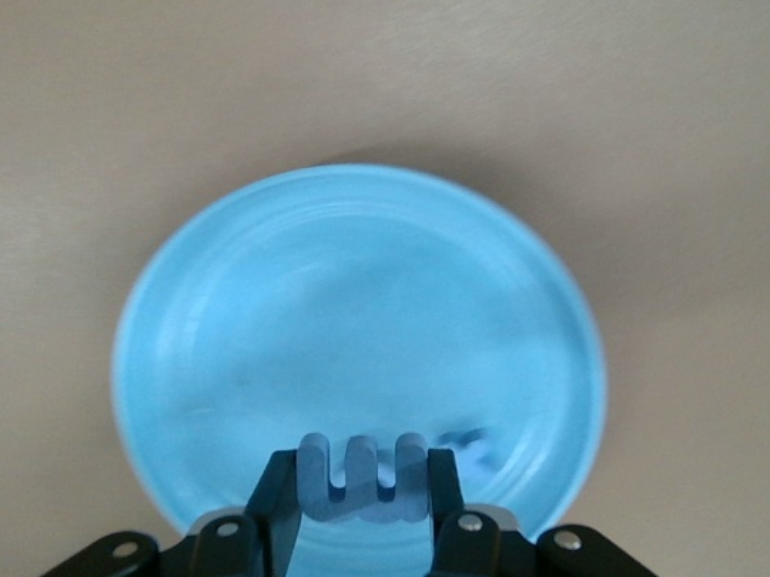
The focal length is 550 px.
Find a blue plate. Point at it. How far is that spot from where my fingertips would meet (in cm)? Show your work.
Where the fingertips would meet: at (362, 479), depth ≈ 16.4 cm
Blue plate: at (340, 301), depth ≈ 23.2 cm
Ahead = object depth − fingertip depth = 23.2 − 16.4 = 6.8 cm
Right of the fingertips ≈ -1.4 cm
Down from the fingertips ≈ -5.0 cm
Distance = √(ahead² + right² + down²) = √(6.8² + (-1.4)² + (-5.0)²) = 8.6 cm
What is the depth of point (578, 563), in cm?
10.0
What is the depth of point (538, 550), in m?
0.11
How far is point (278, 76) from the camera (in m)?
0.21
